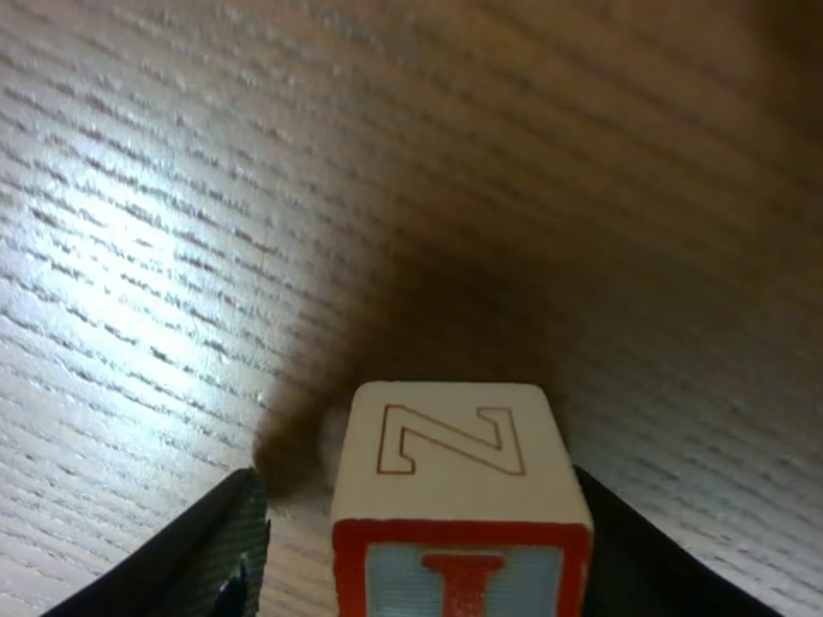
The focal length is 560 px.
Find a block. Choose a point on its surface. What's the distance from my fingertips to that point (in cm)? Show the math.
Where the fingertips would meet: at (398, 509), depth: about 9.5 cm
Block: at (463, 528), depth: about 6.3 cm
Forward = object depth - fingertip depth = 6.3 - 9.5 = -3.2 cm
Right of the fingertips: about 0.8 cm
Down from the fingertips: about -0.9 cm
Total distance = sqrt(forward^2 + right^2 + down^2) = sqrt((-3.2)^2 + 0.8^2 + (-0.9)^2) = 3.4 cm
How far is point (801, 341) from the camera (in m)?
0.086
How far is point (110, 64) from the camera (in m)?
0.074
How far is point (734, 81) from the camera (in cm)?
7.2
